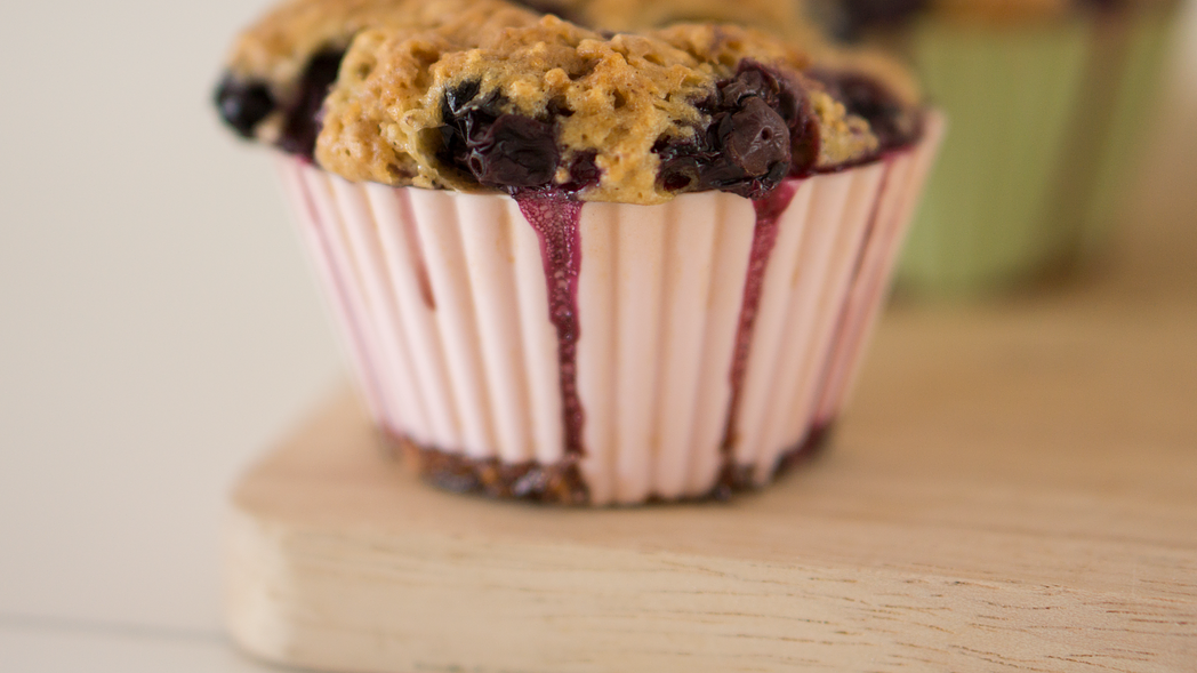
Query: Tell me the distance from the viewpoint to the blueberry muffin at x=584, y=215. Use centimeters. Just the number.
Result: 17.6
Query: The green cupcake liner at x=1027, y=145: less than 50 cm from camera?
Result: Yes
Query: Now find how far the blueberry muffin at x=584, y=215 is from the cracked muffin crust at x=562, y=79. Use centimeters. Just the number.
Result: 1.3
Query: i need the depth for the pleated paper liner at x=608, y=323
Use centimeters. Just the number.
Result: 18.6
Query: Give me the range from the camera to the purple juice drip at x=753, y=298. Use centimeters. Just the number.
Result: 18.9
